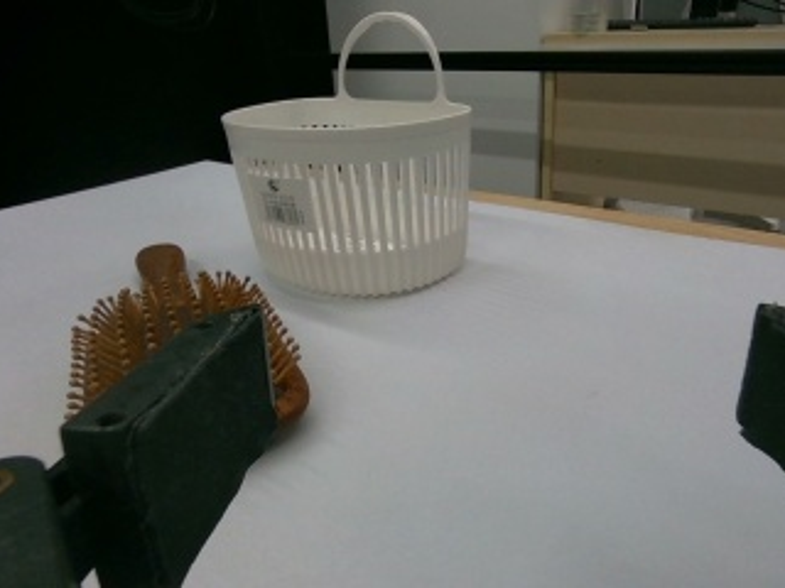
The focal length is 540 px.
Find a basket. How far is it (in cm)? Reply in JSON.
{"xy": [352, 165], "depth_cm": 28.1}
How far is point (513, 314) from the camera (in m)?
0.299
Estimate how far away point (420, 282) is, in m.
0.327
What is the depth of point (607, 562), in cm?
15.9
